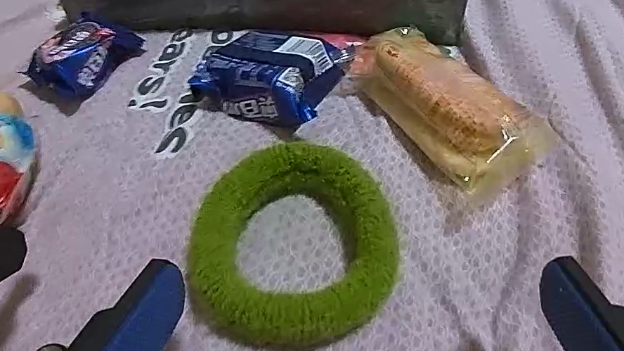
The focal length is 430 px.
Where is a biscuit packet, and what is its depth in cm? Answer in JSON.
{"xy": [480, 136], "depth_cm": 17.0}
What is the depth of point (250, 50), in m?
0.210
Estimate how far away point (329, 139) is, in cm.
19.4
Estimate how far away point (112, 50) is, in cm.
23.6
